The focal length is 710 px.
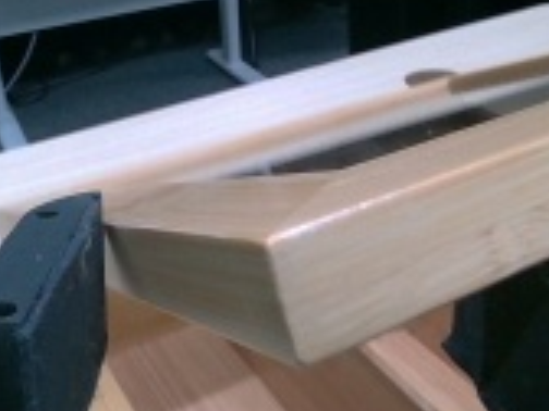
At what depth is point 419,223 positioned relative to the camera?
74 mm

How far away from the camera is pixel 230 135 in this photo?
50.5 cm

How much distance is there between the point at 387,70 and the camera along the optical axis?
0.603 metres

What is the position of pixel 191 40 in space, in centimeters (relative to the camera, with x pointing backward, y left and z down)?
(-259.5, 31.0, -60.5)

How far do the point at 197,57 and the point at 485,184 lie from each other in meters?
2.476

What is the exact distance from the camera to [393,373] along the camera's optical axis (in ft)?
0.660

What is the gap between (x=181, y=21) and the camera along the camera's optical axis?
2.538m

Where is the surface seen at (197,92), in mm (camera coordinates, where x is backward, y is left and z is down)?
(-2215, 244, -353)

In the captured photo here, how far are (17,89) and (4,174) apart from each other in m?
1.896

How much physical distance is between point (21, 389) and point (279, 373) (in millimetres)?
216

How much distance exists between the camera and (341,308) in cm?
7.1

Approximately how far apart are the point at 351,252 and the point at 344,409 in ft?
0.574

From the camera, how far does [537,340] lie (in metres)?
0.084

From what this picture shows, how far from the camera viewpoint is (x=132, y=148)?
49.0cm

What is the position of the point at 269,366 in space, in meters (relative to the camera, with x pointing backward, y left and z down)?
(-0.285, 0.003, 0.065)

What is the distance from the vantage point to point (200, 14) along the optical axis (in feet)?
8.440
